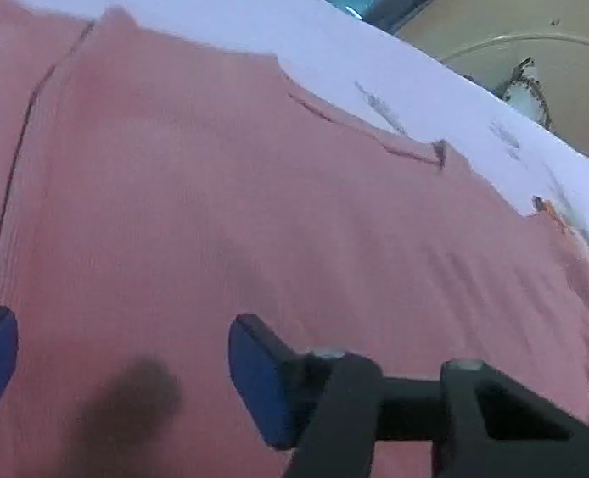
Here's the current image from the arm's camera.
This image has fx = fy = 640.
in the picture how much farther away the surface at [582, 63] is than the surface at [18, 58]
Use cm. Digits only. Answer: 160.4
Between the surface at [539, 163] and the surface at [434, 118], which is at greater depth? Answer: surface at [539, 163]
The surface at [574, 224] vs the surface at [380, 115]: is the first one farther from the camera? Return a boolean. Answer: true
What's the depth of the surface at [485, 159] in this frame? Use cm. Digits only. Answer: 52.6
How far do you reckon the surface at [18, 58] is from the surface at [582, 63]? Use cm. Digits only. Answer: 196.5
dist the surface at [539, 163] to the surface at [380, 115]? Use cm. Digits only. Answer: 32.7
